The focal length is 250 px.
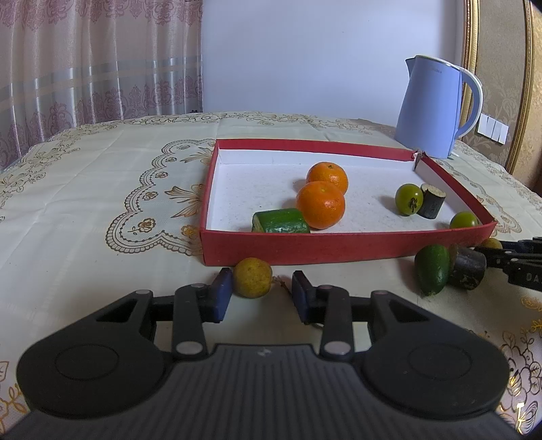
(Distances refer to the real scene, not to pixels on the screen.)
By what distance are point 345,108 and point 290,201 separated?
1.00 m

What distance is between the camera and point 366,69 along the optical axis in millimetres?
921

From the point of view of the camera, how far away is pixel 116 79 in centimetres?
71.1

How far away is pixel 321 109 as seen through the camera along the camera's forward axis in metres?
1.10

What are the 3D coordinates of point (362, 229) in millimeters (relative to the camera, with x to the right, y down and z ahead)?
(93, 15, 226)

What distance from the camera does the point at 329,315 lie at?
7.6 cm

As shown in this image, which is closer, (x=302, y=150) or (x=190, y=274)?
(x=190, y=274)

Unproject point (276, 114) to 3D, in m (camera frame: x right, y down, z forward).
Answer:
(0.032, -0.252, 0.599)

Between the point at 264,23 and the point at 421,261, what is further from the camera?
the point at 264,23

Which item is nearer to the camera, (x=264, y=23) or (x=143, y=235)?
(x=143, y=235)

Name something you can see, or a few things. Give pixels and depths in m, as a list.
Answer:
- red tray [338,242]: 0.172 m
- yellow fruit [251,278]: 0.149 m
- cream embroidered cloth [102,203]: 0.238 m
- blue electric kettle [435,105]: 0.421 m

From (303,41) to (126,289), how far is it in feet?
3.86

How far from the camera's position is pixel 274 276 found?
17.5 cm

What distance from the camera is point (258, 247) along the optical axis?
16.8 cm

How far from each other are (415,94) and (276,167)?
1.327 ft

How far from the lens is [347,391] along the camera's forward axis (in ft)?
0.15

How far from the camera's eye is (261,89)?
44.22 inches

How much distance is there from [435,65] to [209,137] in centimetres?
50.2
